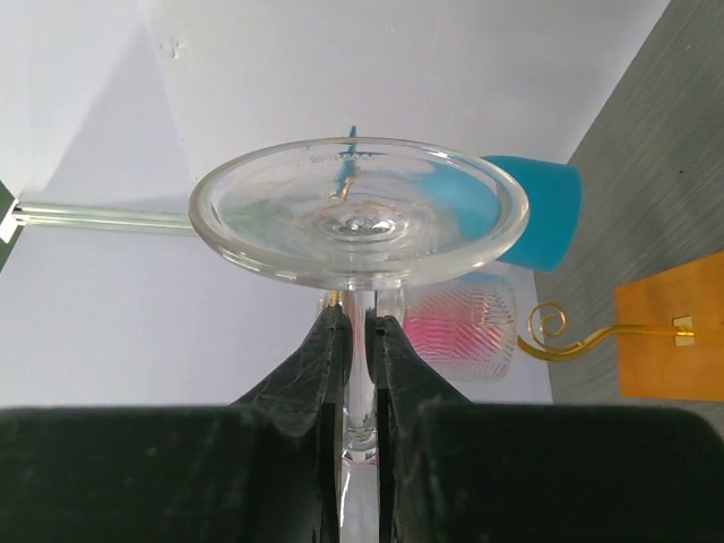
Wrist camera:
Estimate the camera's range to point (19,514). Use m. Roughly 0.030 meters.
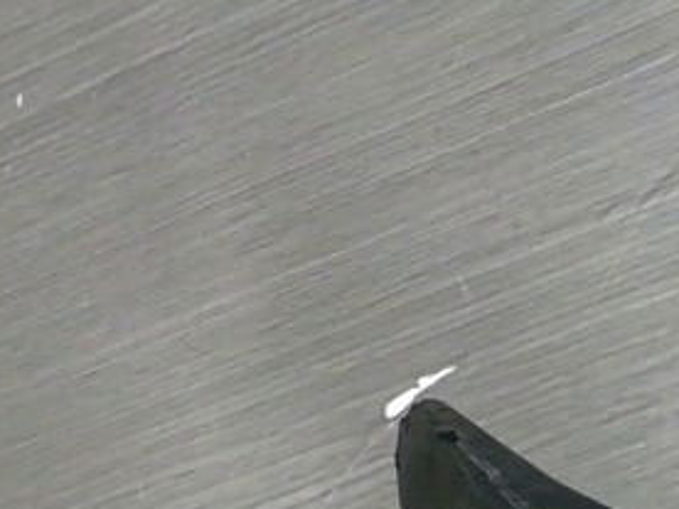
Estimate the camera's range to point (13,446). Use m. Roughly 0.354 meters.
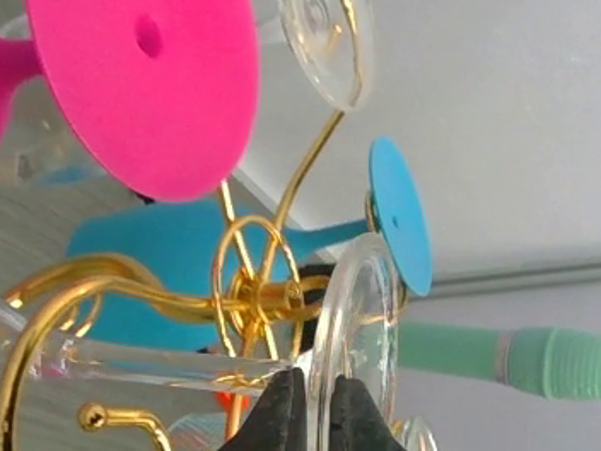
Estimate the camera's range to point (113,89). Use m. Roughly 0.152 meters.
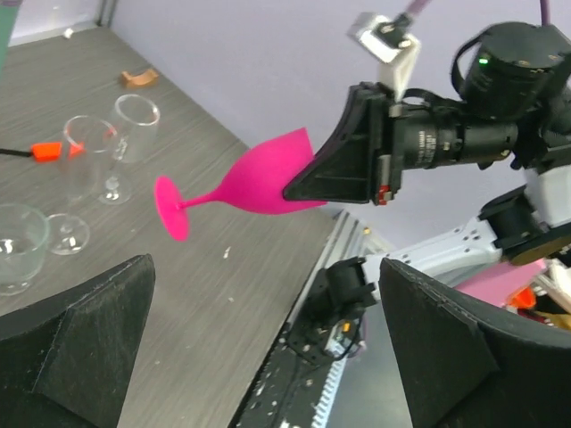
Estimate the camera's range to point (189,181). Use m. Roughly 0.738 meters.
